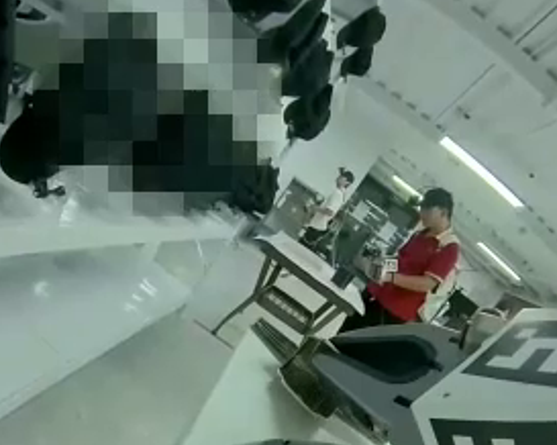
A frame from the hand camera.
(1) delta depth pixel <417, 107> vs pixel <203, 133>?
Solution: Approximately 3.30m.
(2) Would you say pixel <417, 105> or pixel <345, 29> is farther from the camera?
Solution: Pixel <417, 105> is deeper.
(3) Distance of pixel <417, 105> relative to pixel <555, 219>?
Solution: roughly 2.38m
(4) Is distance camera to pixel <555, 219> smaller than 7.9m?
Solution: yep
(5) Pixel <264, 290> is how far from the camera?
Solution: Maybe 1.97m.
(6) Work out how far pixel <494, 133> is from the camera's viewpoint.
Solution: 3.10m.
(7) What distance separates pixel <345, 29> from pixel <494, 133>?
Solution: 2.85m
